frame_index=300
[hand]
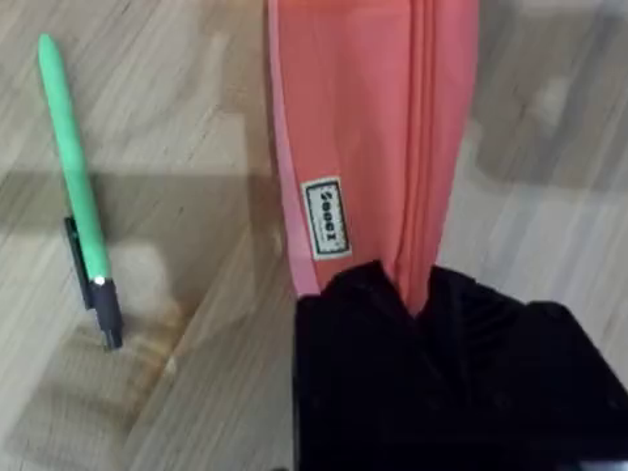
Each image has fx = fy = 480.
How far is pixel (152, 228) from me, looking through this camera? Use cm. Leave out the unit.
22.9

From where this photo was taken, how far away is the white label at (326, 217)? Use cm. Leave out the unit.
21.8

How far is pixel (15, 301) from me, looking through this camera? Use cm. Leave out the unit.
20.7

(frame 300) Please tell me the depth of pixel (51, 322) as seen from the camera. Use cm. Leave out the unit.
21.2

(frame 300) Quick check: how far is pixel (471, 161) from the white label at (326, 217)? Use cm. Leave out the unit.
12.5

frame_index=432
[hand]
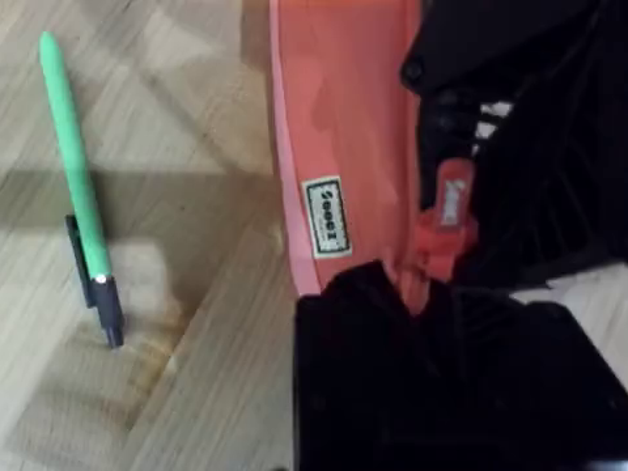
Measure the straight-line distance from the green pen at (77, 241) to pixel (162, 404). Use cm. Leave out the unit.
8.9

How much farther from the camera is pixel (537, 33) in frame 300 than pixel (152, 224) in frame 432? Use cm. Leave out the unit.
8.8

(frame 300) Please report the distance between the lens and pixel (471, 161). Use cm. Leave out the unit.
29.7

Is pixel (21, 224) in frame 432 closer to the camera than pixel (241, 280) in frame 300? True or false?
true

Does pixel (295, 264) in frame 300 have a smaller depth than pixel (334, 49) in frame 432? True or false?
false

